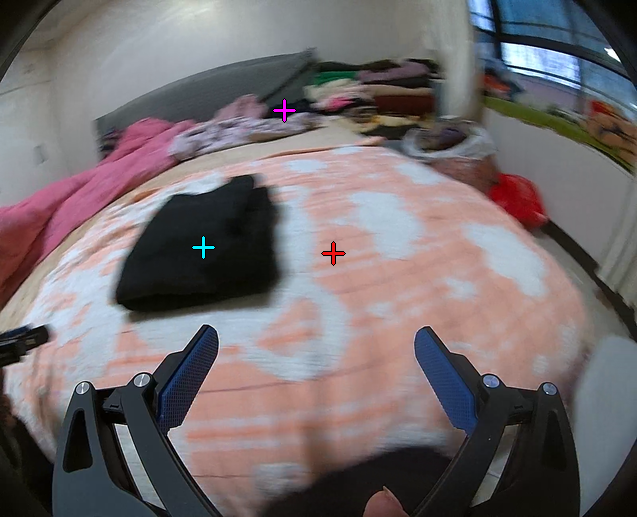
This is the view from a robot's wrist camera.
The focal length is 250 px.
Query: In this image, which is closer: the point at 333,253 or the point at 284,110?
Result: the point at 333,253
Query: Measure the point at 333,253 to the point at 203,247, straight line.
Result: 13.7 centimeters
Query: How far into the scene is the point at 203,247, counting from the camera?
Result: 21.8 centimeters
